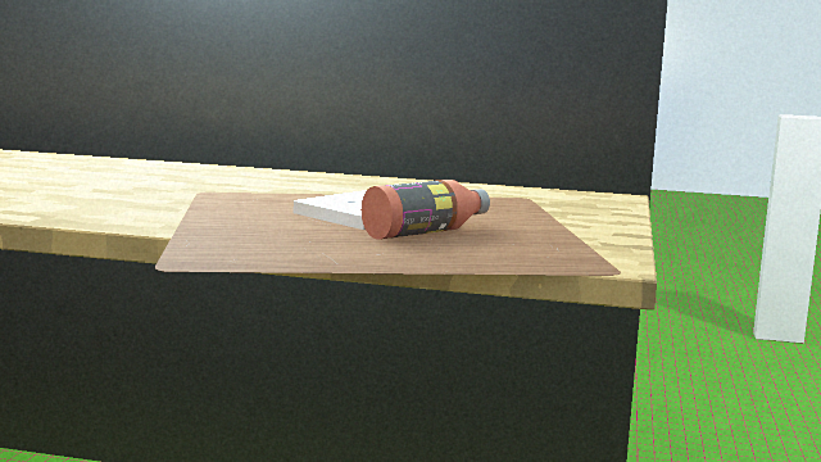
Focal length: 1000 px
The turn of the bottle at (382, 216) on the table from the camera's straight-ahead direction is 52°.
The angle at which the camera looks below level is 12°.
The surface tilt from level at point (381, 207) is 90°.
